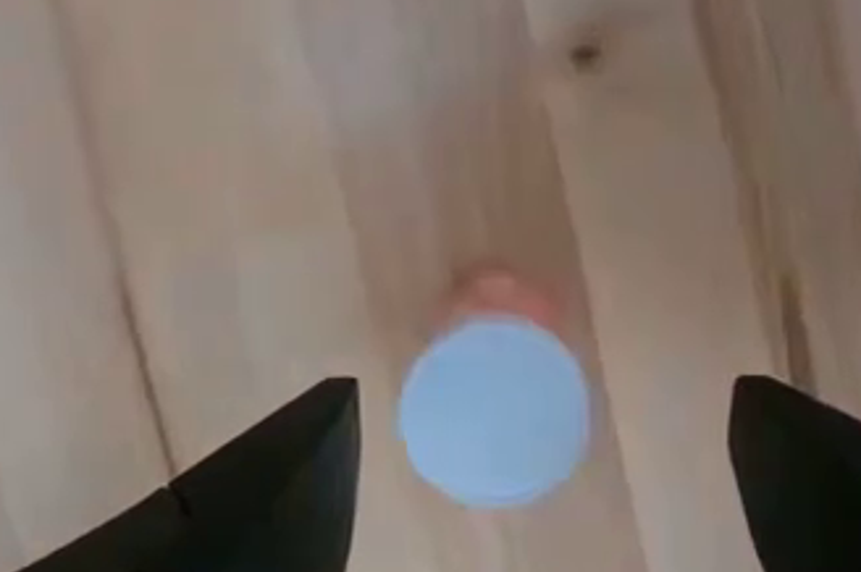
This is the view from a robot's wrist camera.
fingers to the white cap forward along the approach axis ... 1.1 centimeters
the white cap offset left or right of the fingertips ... Left 0.9 centimeters
